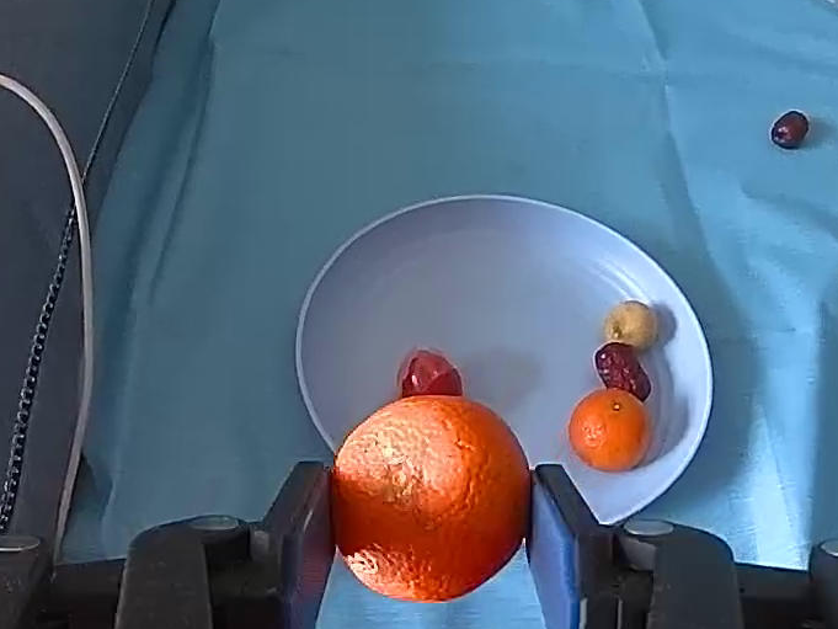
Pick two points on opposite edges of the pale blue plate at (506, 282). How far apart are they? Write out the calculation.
Physical span ≈ 20.1 cm
Opposite edges: (309, 290), (710, 399)
Span in the image = √((710 - 309)² + (399 - 290)²) = 416 px
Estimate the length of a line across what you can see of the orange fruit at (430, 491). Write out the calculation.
Physical span ≈ 3.3 cm
Opposite edges: (430, 395), (430, 601)
Span in the image = 601 - 395 = 206 px
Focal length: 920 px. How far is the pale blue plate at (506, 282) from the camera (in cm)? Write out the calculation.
Depth = focal length · physical span / span in the image = 920 · 20.1 / 416 = 44.5 cm
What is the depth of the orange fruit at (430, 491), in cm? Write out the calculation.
Depth = focal length · physical span / span in the image = 920 · 3.3 / 206 = 14.7 cm
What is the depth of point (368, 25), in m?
0.63
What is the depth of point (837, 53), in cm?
64.9
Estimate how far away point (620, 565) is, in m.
0.11
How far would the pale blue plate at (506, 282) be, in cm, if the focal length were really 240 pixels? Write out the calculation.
Depth = focal length · physical span / span in the image = 240 · 20.1 / 416 = 11.6 cm
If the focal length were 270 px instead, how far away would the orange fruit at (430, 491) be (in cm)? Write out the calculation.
Depth = focal length · physical span / span in the image = 270 · 3.3 / 206 = 4.3 cm
